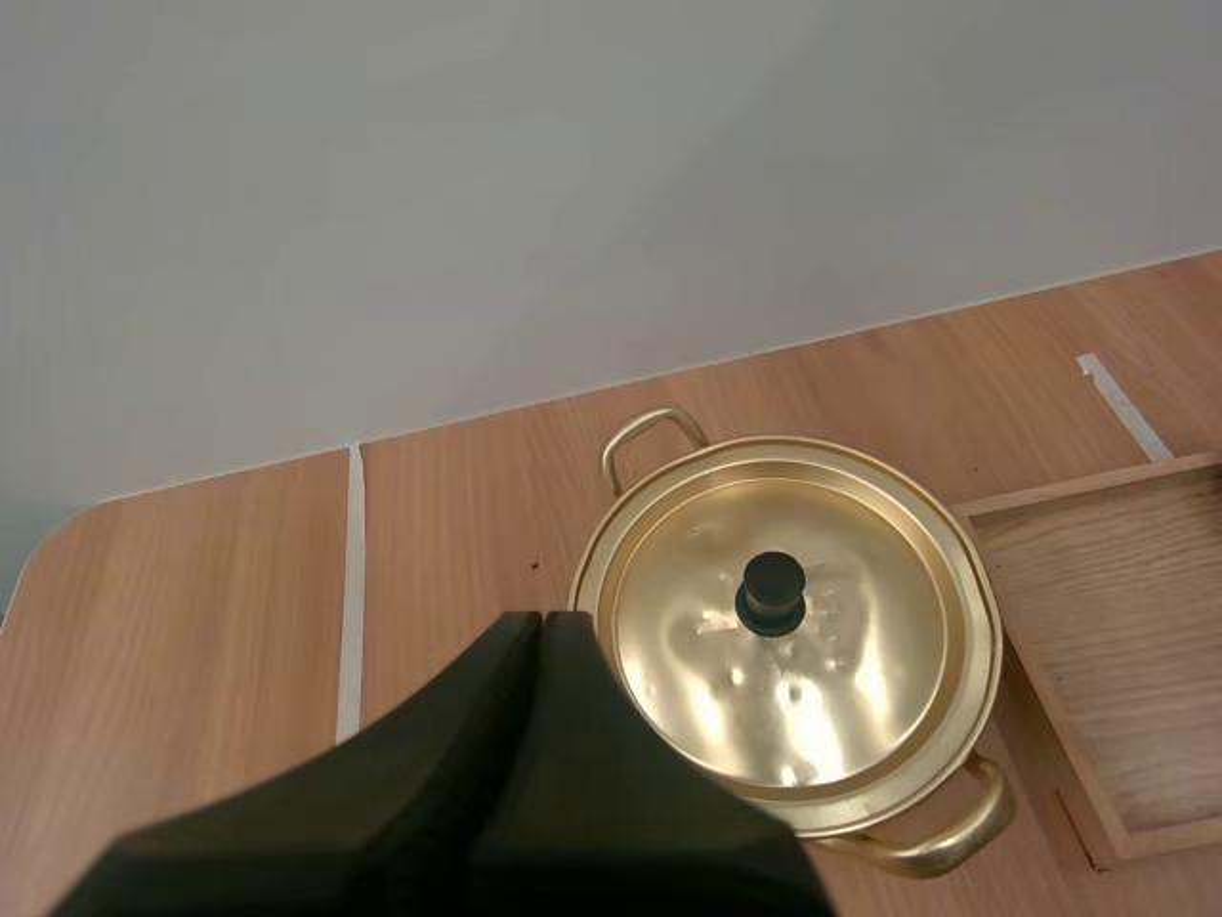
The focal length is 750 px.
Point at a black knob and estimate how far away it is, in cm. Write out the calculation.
Position in the image: (774, 595)
Edges: (770, 551), (770, 637)
Apparent span = 637 - 551 = 86 px
Physical span ≈ 3.5 cm
Distance = focal length × physical span / apparent span = 750 × 3.5 / 86 = 30.5 cm
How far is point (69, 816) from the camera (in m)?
0.371
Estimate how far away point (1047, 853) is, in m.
0.300
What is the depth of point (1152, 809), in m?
0.297
